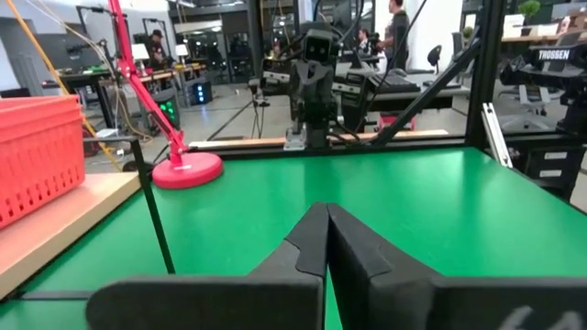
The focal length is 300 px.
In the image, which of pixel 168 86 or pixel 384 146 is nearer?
pixel 384 146

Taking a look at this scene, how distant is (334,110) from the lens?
651 mm

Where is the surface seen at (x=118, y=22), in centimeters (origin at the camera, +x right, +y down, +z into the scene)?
(-37.3, -30.6, 61.8)

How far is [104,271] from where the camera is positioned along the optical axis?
1.278 ft

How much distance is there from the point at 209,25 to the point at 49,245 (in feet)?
18.062

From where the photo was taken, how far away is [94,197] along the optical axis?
237 millimetres

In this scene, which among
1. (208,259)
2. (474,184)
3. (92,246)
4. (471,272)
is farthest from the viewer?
(474,184)

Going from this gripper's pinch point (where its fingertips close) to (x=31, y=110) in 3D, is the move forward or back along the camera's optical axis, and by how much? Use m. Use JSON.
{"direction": "forward", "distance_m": 0.097}

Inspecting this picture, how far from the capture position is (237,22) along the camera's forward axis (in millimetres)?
4961

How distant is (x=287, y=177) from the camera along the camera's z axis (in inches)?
24.53

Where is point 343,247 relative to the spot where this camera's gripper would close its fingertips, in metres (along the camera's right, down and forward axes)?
(0.002, 0.001, -0.034)

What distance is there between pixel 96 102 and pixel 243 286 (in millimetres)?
5423

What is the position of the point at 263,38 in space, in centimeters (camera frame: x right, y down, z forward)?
(-12.1, -48.3, 111.1)

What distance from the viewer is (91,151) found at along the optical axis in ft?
12.072

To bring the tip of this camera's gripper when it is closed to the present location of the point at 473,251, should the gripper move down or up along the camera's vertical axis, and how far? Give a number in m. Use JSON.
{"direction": "down", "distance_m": 0.085}

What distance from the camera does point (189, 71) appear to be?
4944 millimetres

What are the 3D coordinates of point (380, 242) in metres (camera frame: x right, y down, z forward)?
(0.021, 0.019, 0.073)

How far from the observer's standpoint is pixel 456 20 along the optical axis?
400.9 cm

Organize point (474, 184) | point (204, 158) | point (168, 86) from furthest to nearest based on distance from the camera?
1. point (168, 86)
2. point (204, 158)
3. point (474, 184)

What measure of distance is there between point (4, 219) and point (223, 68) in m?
5.415

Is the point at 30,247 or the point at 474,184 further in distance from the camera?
the point at 474,184

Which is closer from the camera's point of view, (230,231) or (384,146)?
(230,231)

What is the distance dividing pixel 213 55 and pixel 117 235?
204.61 inches

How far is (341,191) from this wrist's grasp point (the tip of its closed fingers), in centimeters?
44.1

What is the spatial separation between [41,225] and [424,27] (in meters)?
4.877

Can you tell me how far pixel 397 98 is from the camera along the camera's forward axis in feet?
3.583

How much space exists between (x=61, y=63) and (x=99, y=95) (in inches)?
20.90
